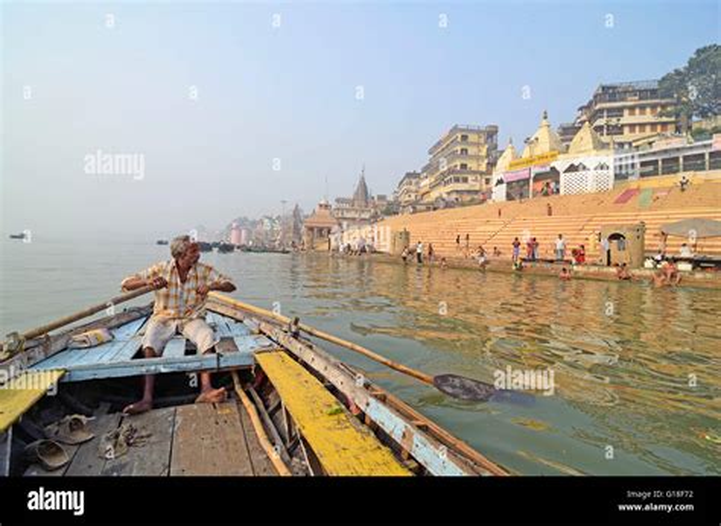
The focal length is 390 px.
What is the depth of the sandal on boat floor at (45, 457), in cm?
279.1
